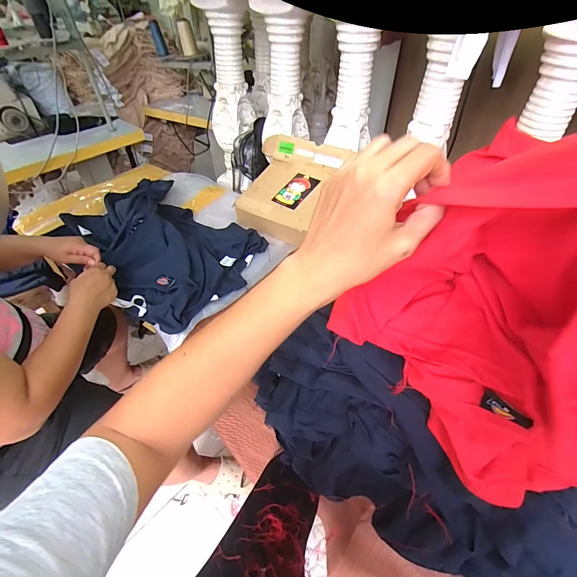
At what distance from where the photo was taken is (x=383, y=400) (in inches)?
14.10

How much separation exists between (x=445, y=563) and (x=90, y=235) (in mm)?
976

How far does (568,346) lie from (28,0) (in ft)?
4.639

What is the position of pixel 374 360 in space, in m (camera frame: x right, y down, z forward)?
(0.097, 0.081, 0.376)

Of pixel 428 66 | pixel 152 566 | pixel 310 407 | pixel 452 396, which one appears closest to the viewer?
pixel 452 396

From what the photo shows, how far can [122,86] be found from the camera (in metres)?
1.472

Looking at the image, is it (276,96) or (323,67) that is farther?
(323,67)

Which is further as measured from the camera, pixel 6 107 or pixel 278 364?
pixel 6 107

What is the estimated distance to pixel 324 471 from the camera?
0.441m

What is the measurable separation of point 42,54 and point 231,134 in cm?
82.4

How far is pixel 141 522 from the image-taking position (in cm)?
100.1

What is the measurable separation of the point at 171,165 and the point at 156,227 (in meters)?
1.182

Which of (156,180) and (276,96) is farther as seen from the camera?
(156,180)

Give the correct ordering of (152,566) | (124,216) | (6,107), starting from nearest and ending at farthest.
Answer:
(124,216), (152,566), (6,107)

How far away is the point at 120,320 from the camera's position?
996 millimetres

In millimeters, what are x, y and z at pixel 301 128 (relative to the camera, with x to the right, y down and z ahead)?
(39, -474, 987)

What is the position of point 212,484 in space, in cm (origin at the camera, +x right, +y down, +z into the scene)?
(-23.5, 60.4, 102.7)

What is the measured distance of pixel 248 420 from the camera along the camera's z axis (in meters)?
0.780

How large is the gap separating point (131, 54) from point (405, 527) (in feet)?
6.154

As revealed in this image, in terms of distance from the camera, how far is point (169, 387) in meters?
0.269

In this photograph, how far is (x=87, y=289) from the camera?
0.639m

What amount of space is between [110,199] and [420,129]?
0.858 meters

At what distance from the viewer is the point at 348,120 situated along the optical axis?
0.830 m
